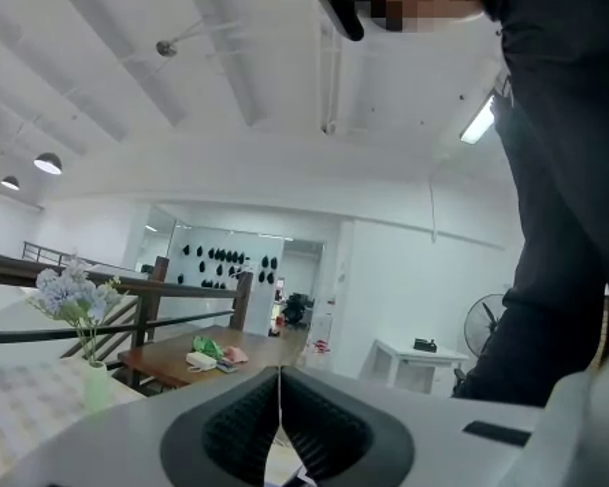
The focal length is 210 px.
Please tell me the depth of the point at (285,274) as seen from the camera. Reply in plain English.
Answer: About 20.4 ft from the camera.
Can you tell how much farther the camera is from the point at (127,122) than from the point at (464,283)? Reply in plain English.
Answer: The point at (127,122) is farther by 1.5 ft.
Which lies at the greater depth: the point at (255,252) or the point at (455,246)? Reply in plain English.
Answer: The point at (255,252) is further away.
What's the range from the camera to the point at (435,220)? Reply in plain English.
Answer: Roughly 8.4 ft from the viewpoint.
